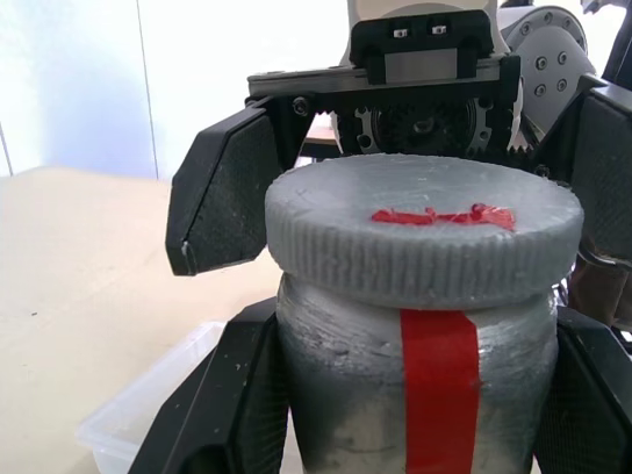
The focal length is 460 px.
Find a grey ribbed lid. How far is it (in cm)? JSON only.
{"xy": [439, 266], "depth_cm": 5.7}
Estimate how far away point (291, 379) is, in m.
0.08
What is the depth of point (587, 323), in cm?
7.7
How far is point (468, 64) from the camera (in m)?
0.12
